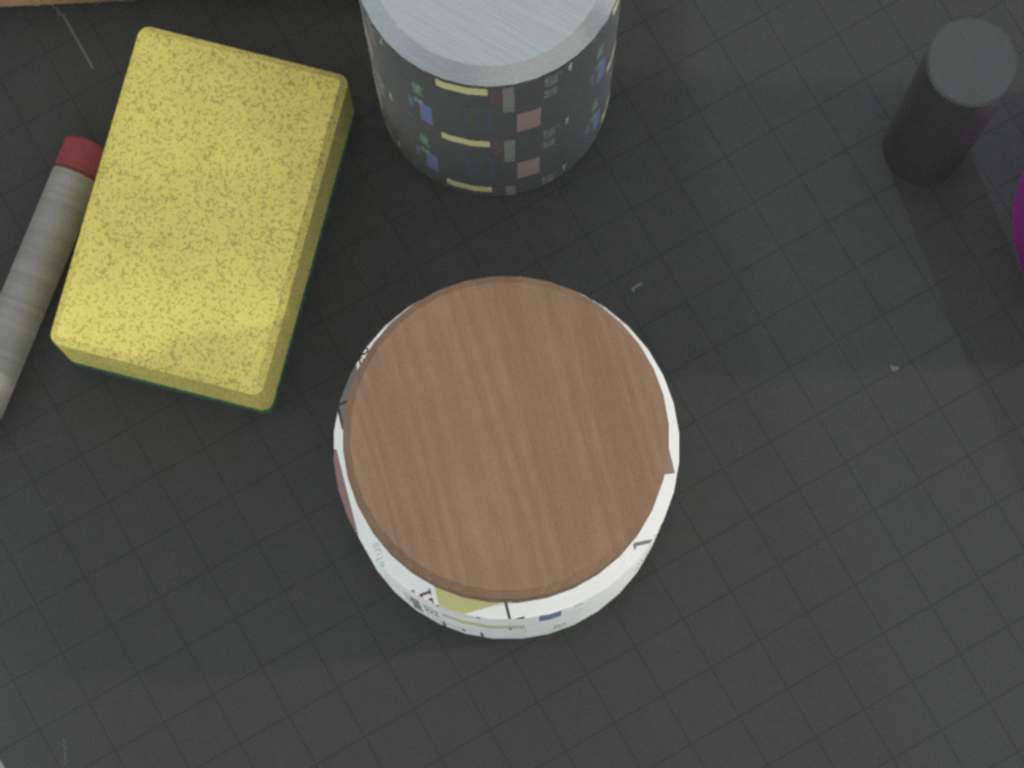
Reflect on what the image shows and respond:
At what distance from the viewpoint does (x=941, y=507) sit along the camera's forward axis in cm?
75.4

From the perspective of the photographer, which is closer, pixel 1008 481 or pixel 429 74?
pixel 429 74

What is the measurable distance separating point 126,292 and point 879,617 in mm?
225

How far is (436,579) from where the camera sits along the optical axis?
65.8cm

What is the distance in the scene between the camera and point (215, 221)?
73.0 cm

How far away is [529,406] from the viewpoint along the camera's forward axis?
66.3 cm

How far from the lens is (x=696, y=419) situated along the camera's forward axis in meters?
0.758

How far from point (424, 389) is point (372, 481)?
26 millimetres

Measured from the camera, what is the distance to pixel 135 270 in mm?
728

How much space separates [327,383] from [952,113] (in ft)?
0.626

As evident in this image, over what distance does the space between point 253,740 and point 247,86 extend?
0.179m

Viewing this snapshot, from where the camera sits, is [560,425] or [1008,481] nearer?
[560,425]

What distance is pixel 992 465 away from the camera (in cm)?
75.6

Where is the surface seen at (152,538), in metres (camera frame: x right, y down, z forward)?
(-0.100, 0.043, 0.753)

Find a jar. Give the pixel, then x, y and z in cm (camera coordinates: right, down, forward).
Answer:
[506,455], at (-0.1, 1.7, 66.1)

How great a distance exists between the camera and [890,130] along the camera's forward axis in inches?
29.65

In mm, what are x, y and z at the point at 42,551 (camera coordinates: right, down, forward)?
(-131, 47, 753)

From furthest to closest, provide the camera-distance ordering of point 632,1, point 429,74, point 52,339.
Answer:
point 632,1
point 52,339
point 429,74
